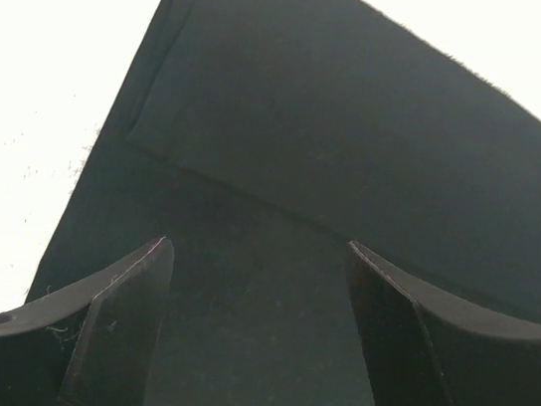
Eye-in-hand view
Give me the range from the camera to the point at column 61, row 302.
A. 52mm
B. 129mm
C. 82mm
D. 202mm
C
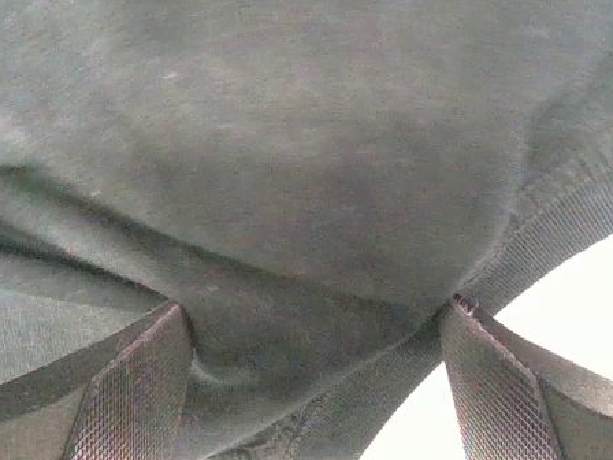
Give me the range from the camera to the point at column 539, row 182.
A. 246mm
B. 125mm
B
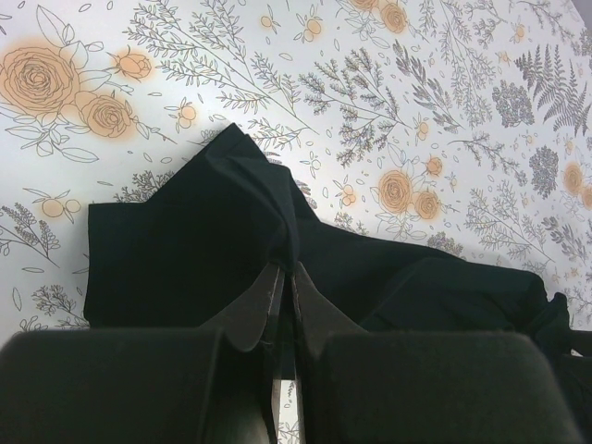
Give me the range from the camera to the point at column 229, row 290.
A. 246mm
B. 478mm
A
